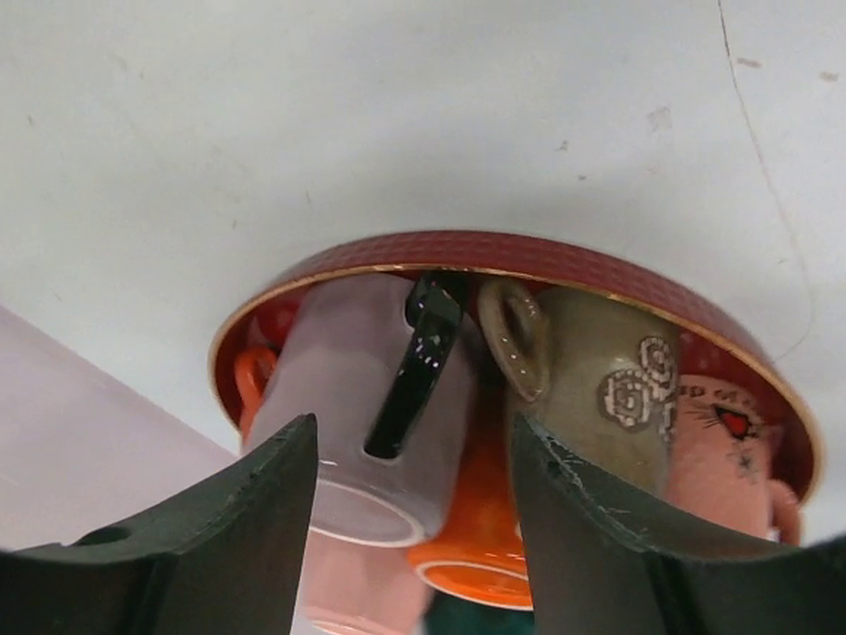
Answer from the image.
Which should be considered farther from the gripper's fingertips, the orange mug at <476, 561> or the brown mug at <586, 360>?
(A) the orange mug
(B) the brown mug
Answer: A
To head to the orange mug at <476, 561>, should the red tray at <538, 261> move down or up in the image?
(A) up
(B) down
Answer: B
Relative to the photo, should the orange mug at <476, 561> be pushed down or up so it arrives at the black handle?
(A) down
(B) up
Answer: B
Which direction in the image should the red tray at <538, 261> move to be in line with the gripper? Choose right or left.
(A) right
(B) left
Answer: B
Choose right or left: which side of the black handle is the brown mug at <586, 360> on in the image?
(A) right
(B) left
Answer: A
